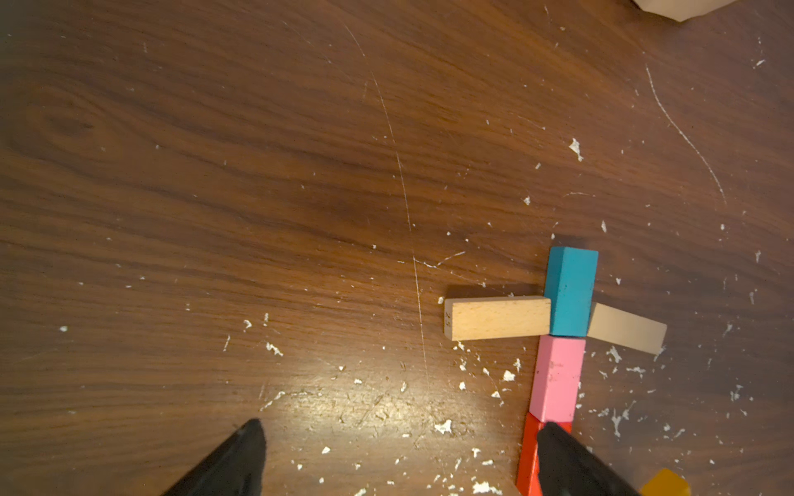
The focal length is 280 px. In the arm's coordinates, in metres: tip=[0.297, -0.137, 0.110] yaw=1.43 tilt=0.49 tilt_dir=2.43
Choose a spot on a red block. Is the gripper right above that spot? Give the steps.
Red block: at (527, 467)
Spot straight below the gripper: (359, 336)
Offset right in the picture: about 0.126 m
Offset up in the picture: about -0.103 m
Picture right, in the arm's axes = (cos(yaw), sin(yaw)) = (cos(1.43), sin(1.43)) = (0.140, 0.990)
Picture up, in the arm's axes = (-sin(yaw), cos(yaw)) = (-0.990, 0.140)
Move = offset right * picture right + offset up * picture up = 0.126 * (0.140, 0.990) + (-0.103) * (-0.990, 0.140) = (0.120, 0.110) m
Target = tip + move = (0.297, -0.137) + (0.120, 0.110) = (0.417, -0.027) m
Length of the move = sqrt(0.120^2 + 0.110^2) = 0.163 m
Lined up (within 0.02 m)? 0.163 >= 0.02, so no
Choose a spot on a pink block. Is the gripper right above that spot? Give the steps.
Pink block: at (560, 352)
Spot straight below the gripper: (359, 336)
Offset right in the picture: about 0.144 m
Offset up in the picture: about -0.018 m
Picture right, in the arm's axes = (cos(yaw), sin(yaw)) = (cos(1.43), sin(1.43)) = (0.140, 0.990)
Picture up, in the arm's axes = (-sin(yaw), cos(yaw)) = (-0.990, 0.140)
Move = offset right * picture right + offset up * picture up = 0.144 * (0.140, 0.990) + (-0.018) * (-0.990, 0.140) = (0.038, 0.140) m
Target = tip + move = (0.297, -0.137) + (0.038, 0.140) = (0.335, 0.003) m
Length of the move = sqrt(0.038^2 + 0.140^2) = 0.145 m
Lined up (within 0.02 m)? 0.145 >= 0.02, so no
